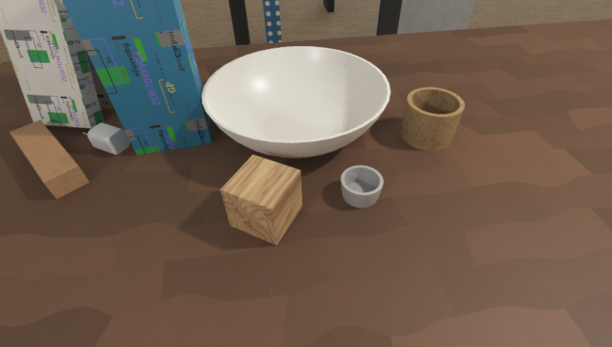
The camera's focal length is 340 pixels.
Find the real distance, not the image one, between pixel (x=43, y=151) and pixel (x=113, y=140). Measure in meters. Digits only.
0.062
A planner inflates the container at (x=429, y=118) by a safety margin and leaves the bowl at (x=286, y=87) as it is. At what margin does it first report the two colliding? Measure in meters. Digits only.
0.023
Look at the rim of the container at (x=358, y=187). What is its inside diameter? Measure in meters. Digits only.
0.032
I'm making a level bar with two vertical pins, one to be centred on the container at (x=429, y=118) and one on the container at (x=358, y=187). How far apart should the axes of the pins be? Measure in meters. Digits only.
0.121
